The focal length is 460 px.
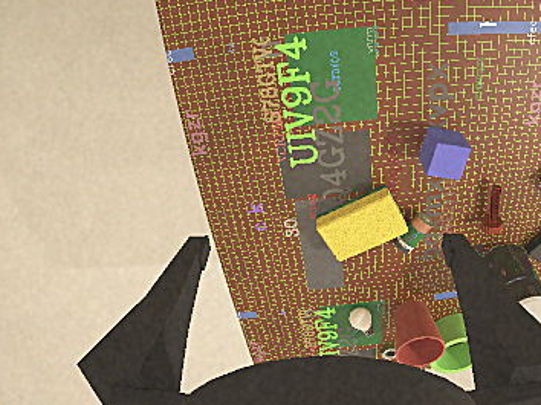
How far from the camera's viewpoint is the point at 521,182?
20.09 inches

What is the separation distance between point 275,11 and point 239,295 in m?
0.389

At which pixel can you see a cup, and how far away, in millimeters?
(416, 327), 581 millimeters

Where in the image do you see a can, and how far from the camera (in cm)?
[520, 278], 50.6 cm

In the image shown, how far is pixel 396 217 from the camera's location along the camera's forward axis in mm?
518

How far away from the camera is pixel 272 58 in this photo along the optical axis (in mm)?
447

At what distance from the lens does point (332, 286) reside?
2.041ft

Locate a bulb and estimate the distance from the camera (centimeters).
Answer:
(362, 321), 61.9 centimeters

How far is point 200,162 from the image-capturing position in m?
0.522

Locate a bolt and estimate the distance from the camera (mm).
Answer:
(492, 219), 522 mm

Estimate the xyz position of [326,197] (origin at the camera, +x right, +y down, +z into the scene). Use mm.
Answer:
(66, -5, 539)

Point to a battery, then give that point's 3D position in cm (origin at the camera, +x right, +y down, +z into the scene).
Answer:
(414, 233), at (17.3, 3.8, 53.2)

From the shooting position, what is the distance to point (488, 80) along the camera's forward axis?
0.441 metres

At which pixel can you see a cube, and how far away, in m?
(443, 153), 0.451 m

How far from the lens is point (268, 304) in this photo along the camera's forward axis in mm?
649

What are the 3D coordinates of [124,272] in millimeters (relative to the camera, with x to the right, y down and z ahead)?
(-497, 238, 1499)

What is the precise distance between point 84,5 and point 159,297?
107.9 cm

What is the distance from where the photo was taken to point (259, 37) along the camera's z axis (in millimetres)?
435
